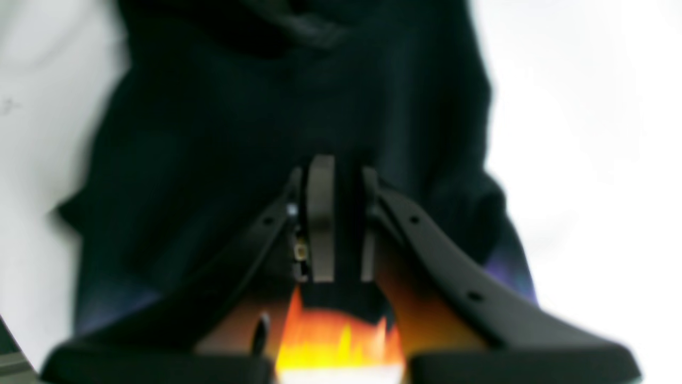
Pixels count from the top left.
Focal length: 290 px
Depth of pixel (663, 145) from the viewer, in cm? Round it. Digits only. 20
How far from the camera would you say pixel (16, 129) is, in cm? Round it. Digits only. 20
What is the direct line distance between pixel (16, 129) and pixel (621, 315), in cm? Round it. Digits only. 43
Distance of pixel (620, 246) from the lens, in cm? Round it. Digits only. 19
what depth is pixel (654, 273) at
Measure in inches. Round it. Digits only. 7
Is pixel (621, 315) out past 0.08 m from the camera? Yes
